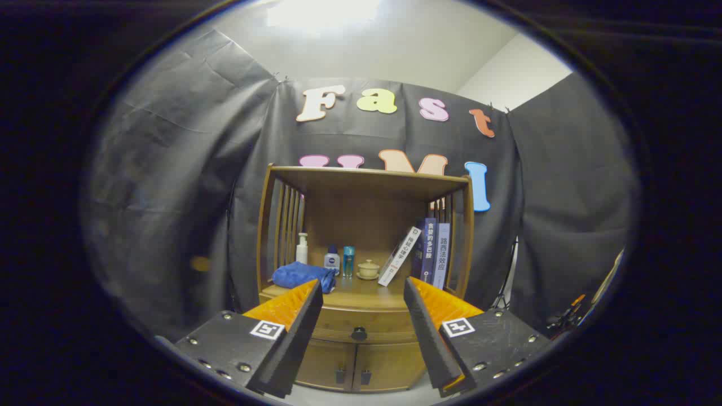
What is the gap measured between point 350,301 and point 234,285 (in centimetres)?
63.8

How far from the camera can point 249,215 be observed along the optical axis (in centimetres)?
73.6

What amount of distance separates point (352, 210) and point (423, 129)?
686 mm

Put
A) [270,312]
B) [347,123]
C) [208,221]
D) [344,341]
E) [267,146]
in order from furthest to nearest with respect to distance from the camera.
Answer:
[347,123]
[267,146]
[208,221]
[344,341]
[270,312]

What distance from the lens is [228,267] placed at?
630 millimetres

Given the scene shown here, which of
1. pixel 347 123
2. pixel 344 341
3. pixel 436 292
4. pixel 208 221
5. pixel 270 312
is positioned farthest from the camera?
pixel 347 123

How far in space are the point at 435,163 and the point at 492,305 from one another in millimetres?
1160

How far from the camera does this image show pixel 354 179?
508 millimetres

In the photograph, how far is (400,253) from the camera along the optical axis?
1.928 feet

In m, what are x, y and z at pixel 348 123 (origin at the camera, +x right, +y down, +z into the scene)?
(-0.091, -0.544, 0.907)

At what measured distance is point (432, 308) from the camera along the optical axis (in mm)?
93

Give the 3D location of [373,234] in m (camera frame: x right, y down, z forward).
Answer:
(0.032, 0.117, 0.765)

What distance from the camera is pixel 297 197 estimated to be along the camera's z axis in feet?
2.246

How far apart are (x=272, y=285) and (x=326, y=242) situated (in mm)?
335

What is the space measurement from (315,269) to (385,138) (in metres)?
0.783

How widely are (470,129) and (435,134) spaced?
1.077 feet

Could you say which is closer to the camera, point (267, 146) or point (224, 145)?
point (224, 145)

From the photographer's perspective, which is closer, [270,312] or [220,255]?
[270,312]

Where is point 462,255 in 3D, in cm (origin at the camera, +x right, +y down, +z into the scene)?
(26.3, 13.9, 43.7)

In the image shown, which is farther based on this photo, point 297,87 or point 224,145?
point 297,87

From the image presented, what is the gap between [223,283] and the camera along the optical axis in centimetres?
57.5

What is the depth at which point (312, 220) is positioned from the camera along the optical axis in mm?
765

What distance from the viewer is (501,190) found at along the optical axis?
0.910 m
